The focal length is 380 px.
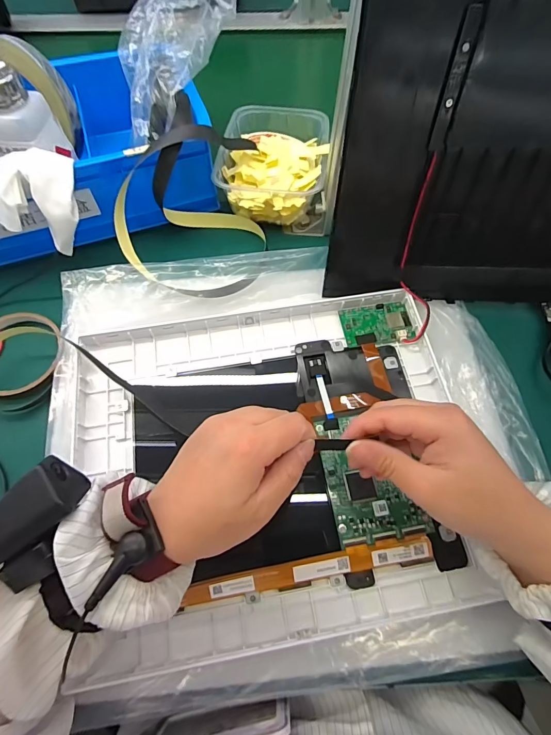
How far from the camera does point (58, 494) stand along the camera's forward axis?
19.2 cm

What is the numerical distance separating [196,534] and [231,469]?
39 millimetres

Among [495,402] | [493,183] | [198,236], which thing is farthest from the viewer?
[198,236]

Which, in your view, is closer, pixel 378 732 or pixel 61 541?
pixel 61 541

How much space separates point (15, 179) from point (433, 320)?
386mm

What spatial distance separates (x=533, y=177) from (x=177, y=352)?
319mm

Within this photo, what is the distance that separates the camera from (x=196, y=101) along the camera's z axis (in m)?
0.38

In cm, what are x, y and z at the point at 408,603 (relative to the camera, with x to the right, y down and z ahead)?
(9.4, 16.6, 26.9)

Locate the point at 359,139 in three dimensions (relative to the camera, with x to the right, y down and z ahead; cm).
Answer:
(5.9, -15.9, 26.7)

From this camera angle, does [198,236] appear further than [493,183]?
Yes

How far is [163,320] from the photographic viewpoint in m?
0.35

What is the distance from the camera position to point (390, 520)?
0.923ft

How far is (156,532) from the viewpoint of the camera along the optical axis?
0.20 meters

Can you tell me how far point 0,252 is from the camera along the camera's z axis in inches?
15.36

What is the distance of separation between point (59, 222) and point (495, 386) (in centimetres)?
41.0

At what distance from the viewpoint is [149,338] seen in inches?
13.77

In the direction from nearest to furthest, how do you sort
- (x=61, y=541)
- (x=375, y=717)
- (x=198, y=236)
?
1. (x=61, y=541)
2. (x=375, y=717)
3. (x=198, y=236)

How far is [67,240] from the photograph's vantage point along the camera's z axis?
35.4cm

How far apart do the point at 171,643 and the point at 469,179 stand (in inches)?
15.55

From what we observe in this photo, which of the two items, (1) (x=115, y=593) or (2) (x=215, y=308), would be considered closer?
(1) (x=115, y=593)

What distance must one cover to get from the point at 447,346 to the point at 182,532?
0.28 m

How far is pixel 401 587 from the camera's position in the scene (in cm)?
27.3

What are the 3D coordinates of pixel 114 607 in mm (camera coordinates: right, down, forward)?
(-81, 121, 192)
